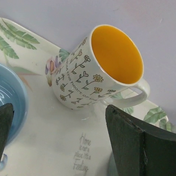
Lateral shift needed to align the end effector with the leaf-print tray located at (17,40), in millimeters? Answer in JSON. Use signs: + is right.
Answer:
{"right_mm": -79}
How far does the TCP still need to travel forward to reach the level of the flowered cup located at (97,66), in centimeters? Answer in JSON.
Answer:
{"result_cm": 4.7}
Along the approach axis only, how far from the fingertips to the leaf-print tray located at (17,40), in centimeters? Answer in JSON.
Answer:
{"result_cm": 15.9}
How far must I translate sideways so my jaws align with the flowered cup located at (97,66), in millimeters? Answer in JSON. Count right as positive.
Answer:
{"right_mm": 41}
